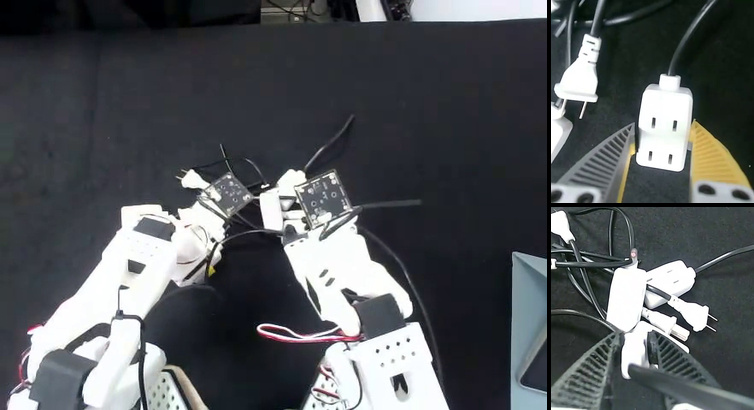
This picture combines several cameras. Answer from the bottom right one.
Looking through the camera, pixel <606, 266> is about 197 mm away.
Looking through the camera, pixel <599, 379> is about 94 mm away.
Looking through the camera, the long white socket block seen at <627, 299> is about 175 mm away.
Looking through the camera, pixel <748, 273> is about 233 mm away.
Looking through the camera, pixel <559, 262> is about 201 mm away.
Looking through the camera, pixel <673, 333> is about 193 mm away.
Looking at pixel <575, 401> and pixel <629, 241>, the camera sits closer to pixel <575, 401>.
